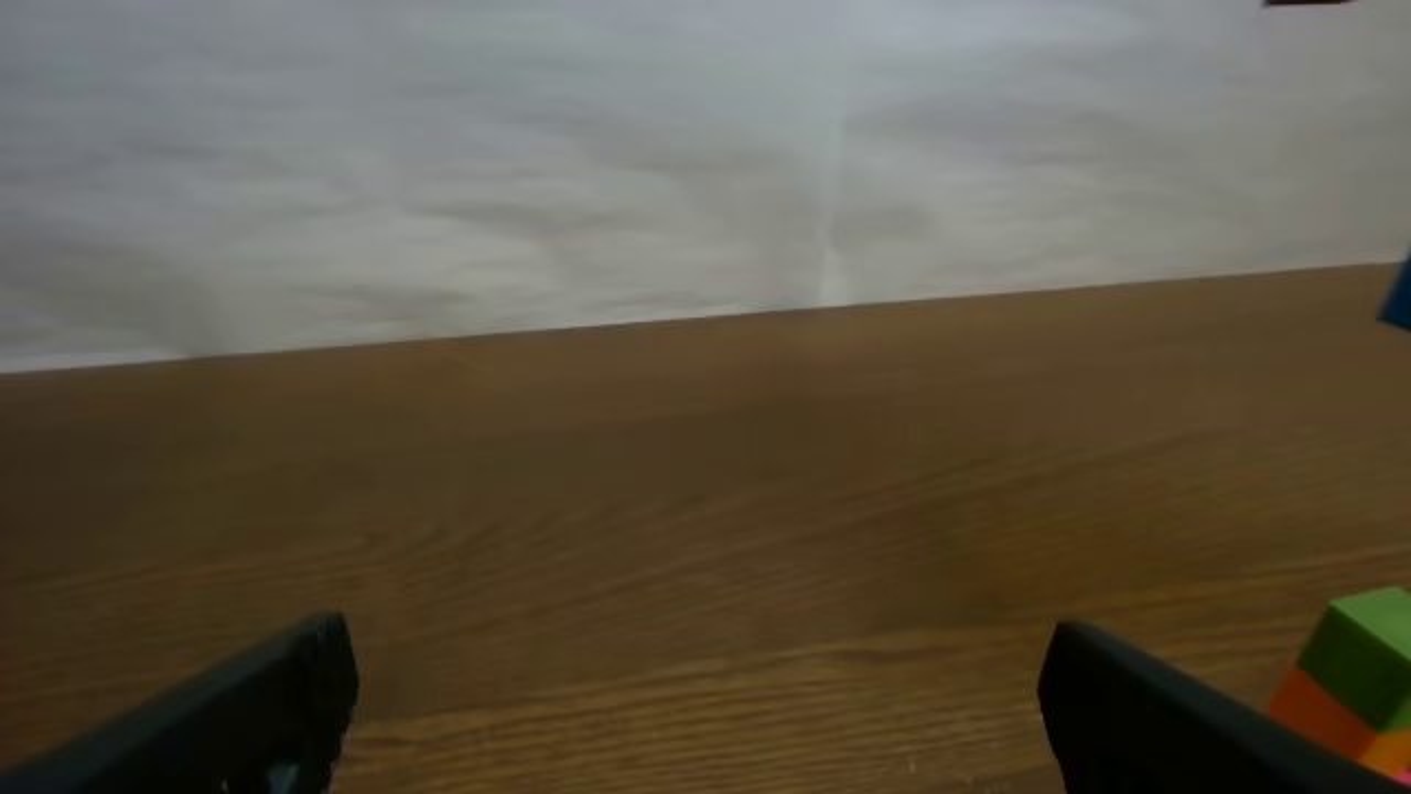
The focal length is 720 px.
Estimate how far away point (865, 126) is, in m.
0.61
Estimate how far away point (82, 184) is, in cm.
51.3
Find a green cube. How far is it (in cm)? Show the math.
Location: (1354, 660)
Endpoints: (1354, 596), (1354, 711)
Apparent size = 711 - 596 = 115 px
True size ~ 3.6 cm
Depth = focal length * true size / apparent size = 720 * 3.6 / 115 = 22.5 cm
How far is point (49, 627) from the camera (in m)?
0.34
